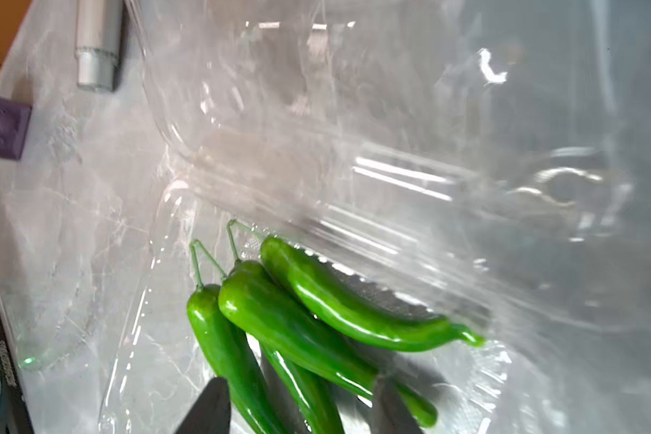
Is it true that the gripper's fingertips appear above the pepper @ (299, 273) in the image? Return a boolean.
False.

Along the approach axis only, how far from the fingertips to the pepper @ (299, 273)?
Moving straight along its axis, the tool tip reaches the level of the pepper @ (299, 273) after 2.8 inches.

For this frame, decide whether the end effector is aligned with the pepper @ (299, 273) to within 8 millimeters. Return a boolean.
False

